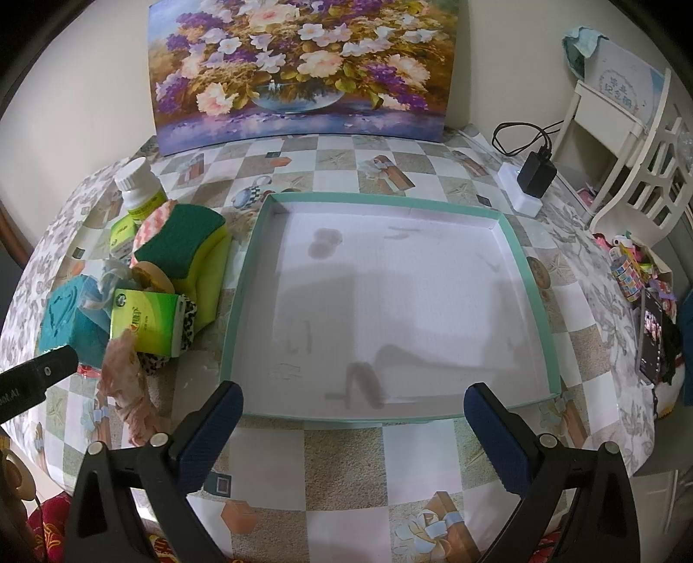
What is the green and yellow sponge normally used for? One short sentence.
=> It is normally used for scrubbing and washing dishes or surfaces.
Is the gap between the camera and point (487,173) smaller than 600 mm? Yes or no?
=> yes
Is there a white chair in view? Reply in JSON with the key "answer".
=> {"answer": "yes"}
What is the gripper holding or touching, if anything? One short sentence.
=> The gripper isn't holding anything.
